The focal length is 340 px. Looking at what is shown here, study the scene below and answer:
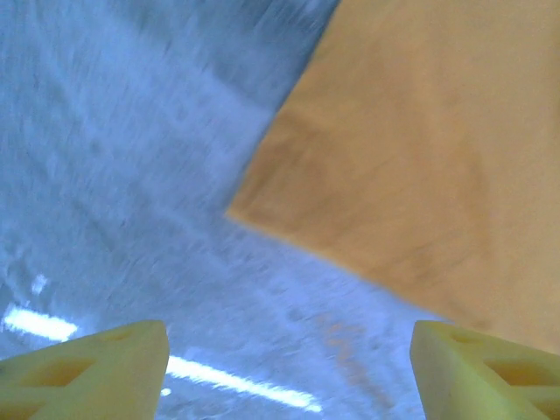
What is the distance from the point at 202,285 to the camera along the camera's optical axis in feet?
0.46

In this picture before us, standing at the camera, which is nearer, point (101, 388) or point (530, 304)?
point (101, 388)

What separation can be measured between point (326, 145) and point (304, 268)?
5.5cm

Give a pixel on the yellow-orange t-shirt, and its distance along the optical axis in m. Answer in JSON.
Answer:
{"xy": [420, 157], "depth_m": 0.166}

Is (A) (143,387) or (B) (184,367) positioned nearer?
(A) (143,387)

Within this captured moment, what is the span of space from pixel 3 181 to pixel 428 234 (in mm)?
178

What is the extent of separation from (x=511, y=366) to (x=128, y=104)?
135 millimetres

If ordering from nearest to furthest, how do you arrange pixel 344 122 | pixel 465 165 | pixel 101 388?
pixel 101 388 → pixel 344 122 → pixel 465 165

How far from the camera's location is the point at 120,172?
12.5cm

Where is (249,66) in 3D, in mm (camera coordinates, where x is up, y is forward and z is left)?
(57, 135, 14)

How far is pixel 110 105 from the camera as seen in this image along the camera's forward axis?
121mm

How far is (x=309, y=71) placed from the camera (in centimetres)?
14.3

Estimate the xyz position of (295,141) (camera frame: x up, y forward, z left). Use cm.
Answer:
(2.9, 14.4, -0.5)

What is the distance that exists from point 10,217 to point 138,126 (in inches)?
2.08

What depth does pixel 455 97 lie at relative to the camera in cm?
16.8

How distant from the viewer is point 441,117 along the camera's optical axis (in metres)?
0.17

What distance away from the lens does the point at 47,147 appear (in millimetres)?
116

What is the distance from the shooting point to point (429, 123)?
0.17 meters
